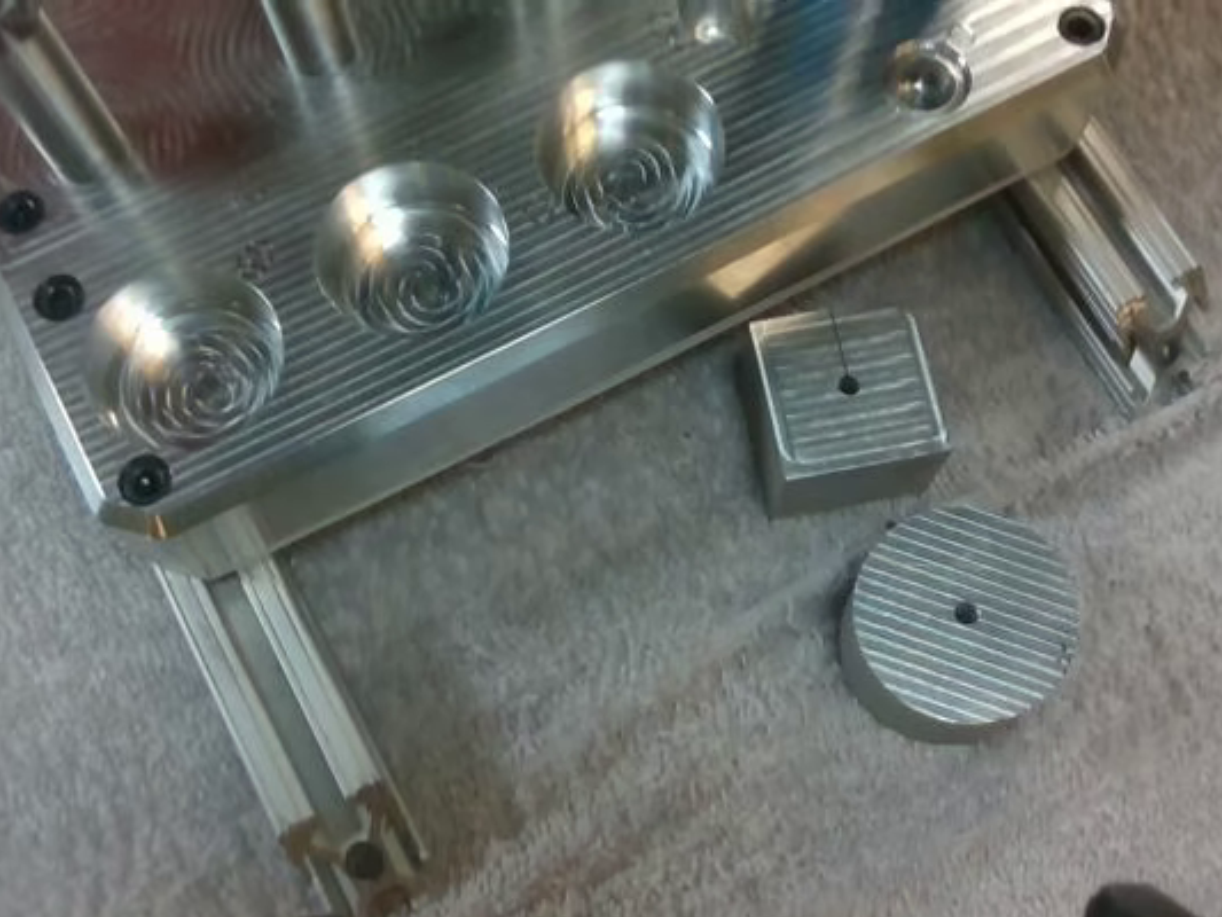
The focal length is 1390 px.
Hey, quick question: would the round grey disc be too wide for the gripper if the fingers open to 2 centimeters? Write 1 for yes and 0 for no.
1
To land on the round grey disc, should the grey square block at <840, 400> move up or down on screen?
down
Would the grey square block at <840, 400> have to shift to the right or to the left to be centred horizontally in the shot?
left
